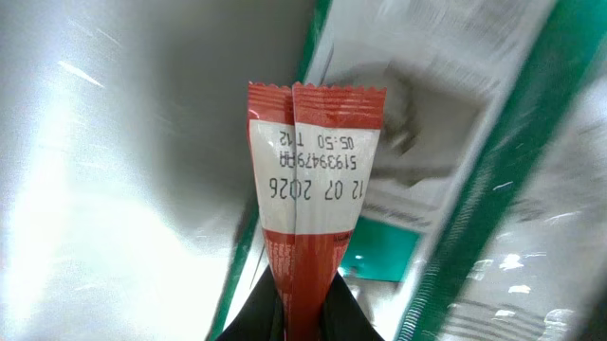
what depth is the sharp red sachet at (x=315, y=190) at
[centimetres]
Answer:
Depth: 6.9 cm.
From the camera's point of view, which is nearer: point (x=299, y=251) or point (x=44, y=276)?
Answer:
Point (x=299, y=251), by the look of it.
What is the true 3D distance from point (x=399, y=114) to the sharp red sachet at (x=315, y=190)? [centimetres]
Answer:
Roughly 5.0 cm in a straight line.
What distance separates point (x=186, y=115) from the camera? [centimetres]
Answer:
Roughly 9.9 cm.
